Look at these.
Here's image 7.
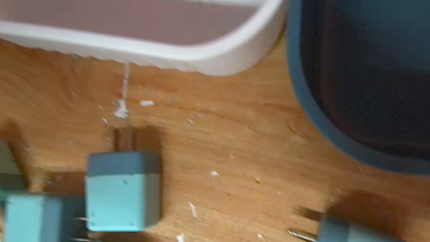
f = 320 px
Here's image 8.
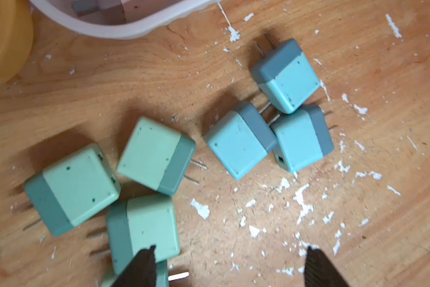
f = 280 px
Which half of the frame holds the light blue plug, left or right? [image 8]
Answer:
right
